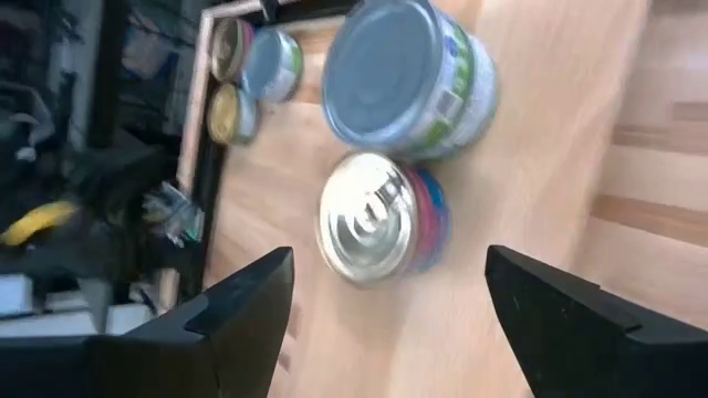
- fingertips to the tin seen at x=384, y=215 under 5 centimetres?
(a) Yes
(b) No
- b
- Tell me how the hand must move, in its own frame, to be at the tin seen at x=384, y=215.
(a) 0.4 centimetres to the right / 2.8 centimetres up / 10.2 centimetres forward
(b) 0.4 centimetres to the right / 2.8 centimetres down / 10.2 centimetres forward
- b
